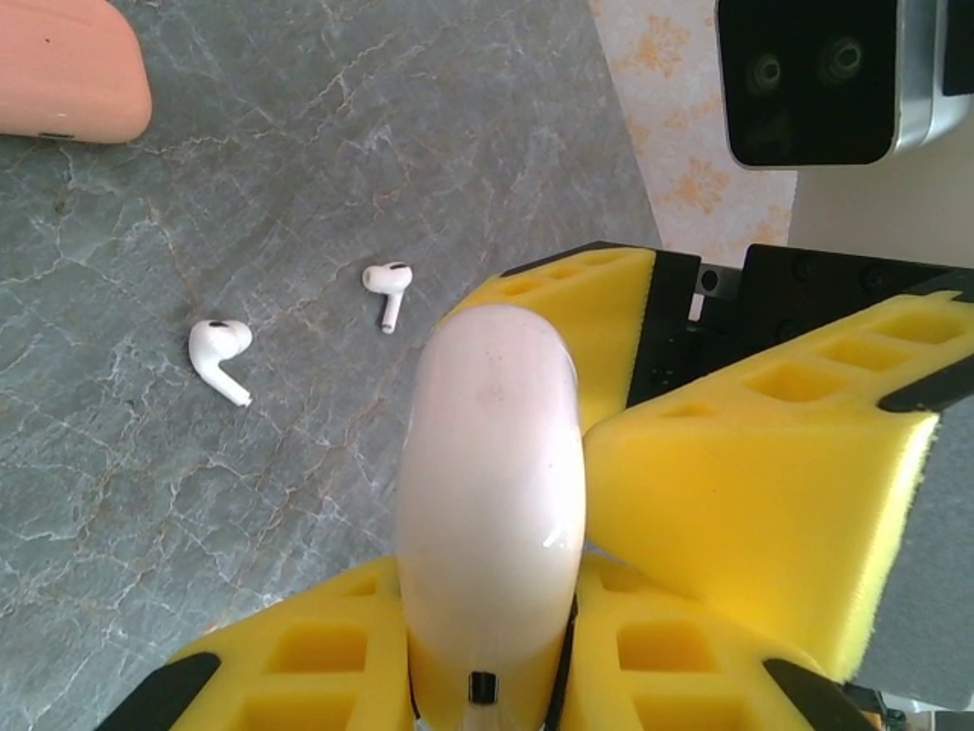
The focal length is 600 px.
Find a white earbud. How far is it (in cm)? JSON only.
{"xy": [218, 341], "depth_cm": 20.2}
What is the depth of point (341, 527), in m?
0.248
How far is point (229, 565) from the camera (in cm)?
20.8
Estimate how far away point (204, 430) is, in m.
0.208
